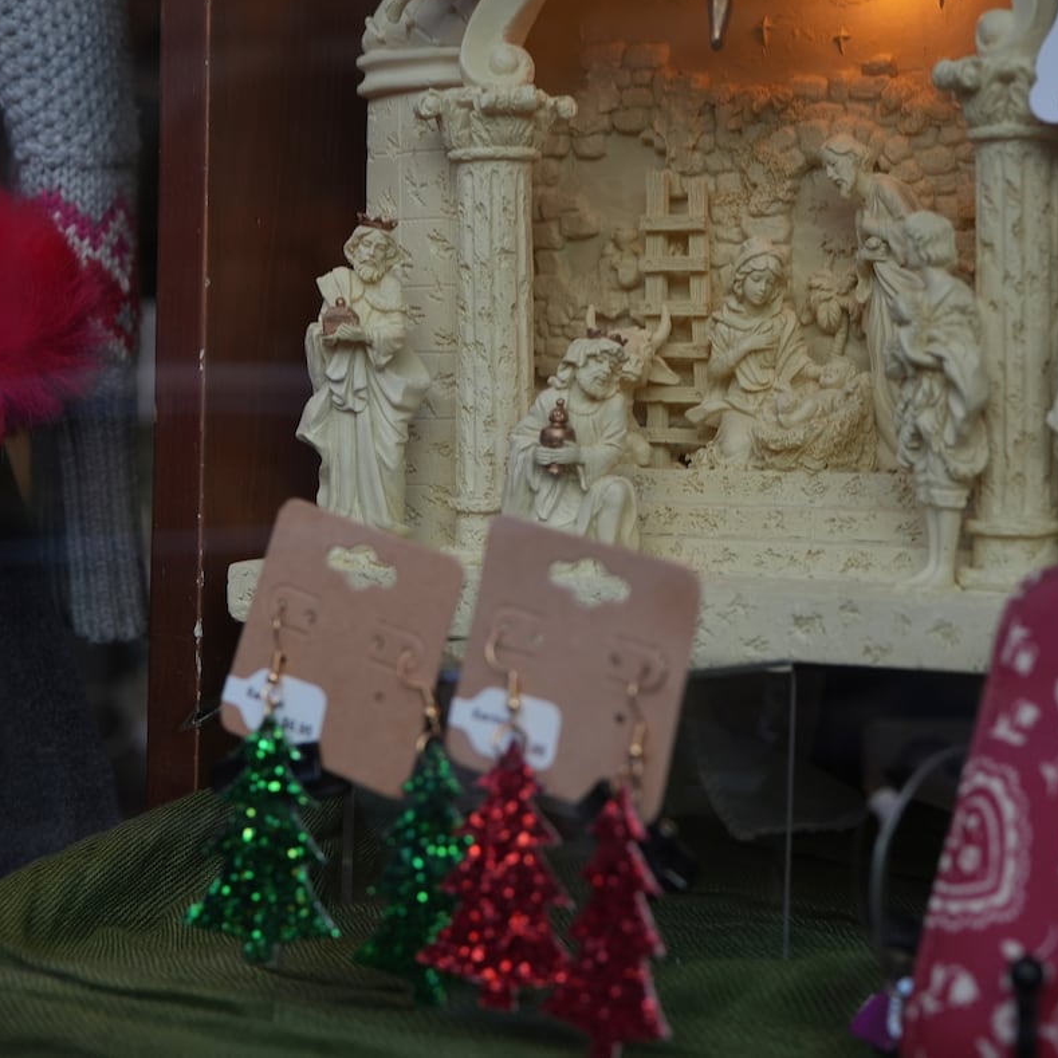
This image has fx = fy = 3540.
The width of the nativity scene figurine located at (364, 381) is 27 millimetres.
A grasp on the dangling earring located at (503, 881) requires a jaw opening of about 22 millimetres.
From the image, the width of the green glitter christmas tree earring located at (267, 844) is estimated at 22 millimetres.
